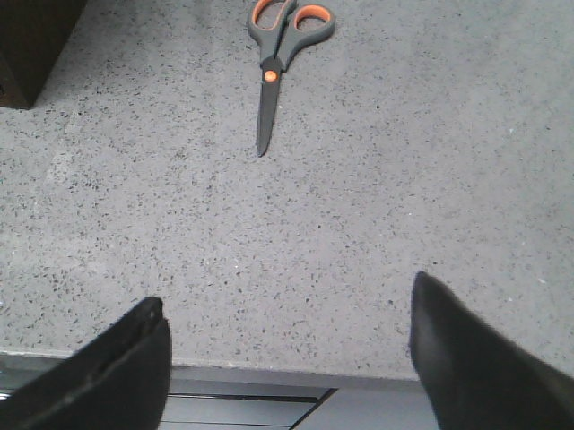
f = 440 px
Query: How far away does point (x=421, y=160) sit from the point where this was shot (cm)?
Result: 34.6 cm, roughly.
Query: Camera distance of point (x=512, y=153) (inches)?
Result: The depth is 14.2 in.
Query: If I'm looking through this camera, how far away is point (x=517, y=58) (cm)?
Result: I'd estimate 43.0 cm.
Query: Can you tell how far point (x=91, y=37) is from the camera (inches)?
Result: Depth: 14.7 in.
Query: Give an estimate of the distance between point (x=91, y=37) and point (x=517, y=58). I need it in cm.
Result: Roughly 39.1 cm.
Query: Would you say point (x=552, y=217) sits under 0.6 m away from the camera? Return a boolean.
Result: true
